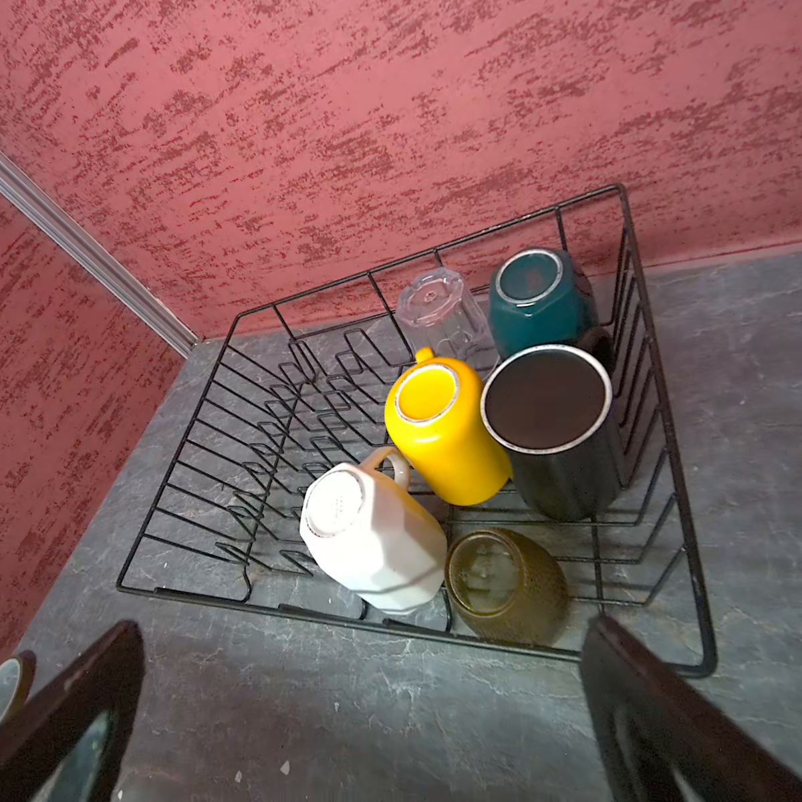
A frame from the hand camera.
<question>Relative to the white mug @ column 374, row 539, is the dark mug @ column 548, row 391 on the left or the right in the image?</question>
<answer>Right</answer>
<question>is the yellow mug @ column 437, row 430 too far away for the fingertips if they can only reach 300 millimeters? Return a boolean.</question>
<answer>False</answer>
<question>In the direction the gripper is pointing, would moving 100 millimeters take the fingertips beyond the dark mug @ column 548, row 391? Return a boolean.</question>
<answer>False</answer>
